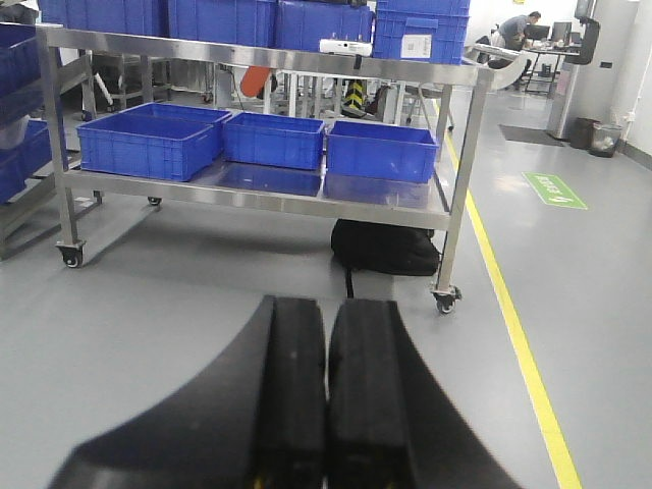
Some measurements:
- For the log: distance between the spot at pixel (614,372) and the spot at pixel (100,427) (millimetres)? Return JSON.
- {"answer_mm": 1524}
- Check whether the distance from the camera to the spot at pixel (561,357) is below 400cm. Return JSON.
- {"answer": true}
